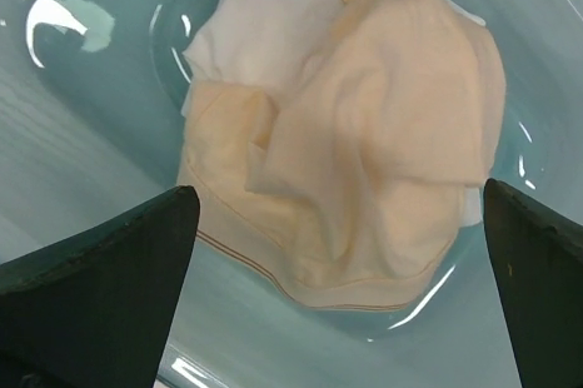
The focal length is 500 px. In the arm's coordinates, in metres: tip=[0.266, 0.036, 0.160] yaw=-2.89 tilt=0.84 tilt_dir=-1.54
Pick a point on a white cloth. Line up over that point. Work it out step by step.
White cloth: pixel (280, 1)
Where the gripper would land: (318, 173)
Gap right in the picture: about -0.008 m
Gap up in the picture: about 0.074 m
Picture right, in the arm's axes = (cos(yaw), sin(yaw)) = (cos(-2.89), sin(-2.89)) = (-0.969, -0.249)
Picture up, in the arm's axes = (-sin(yaw), cos(yaw)) = (0.249, -0.969)
Move = gap right * picture right + gap up * picture up = -0.008 * (-0.969, -0.249) + 0.074 * (0.249, -0.969) = (0.026, -0.070) m
Goal = tip + move = (0.266, 0.036) + (0.026, -0.070) = (0.292, -0.034) m
Distance to move = sqrt(0.026^2 + (-0.070)^2) = 0.075 m
Lined up to begin with (within 0.02 m)? 0.075 >= 0.02, so no
